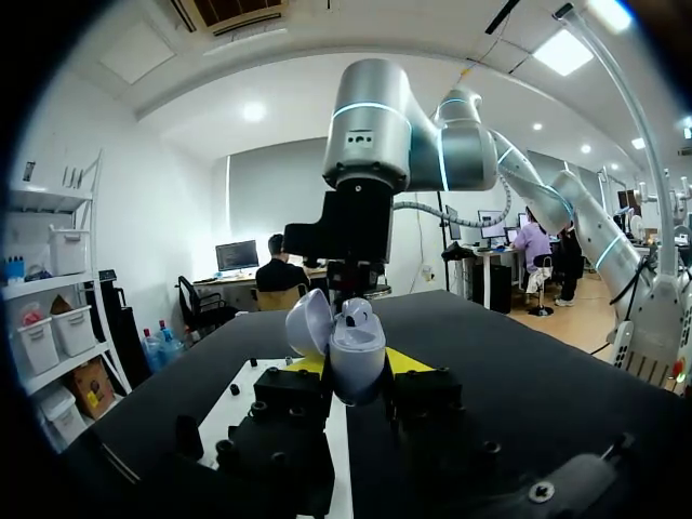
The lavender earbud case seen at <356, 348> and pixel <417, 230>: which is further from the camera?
Pixel <417, 230>, it's more distant.
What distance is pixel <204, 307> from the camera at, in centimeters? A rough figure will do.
The depth is 214 cm.
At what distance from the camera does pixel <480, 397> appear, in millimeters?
Maybe 186 mm.
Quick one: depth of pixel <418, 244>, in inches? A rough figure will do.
Somewhere near 116 in.
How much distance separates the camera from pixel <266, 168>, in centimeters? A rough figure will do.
That's 276 cm.
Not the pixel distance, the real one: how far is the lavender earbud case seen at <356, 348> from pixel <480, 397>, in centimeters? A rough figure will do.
About 19 cm, straight-line.
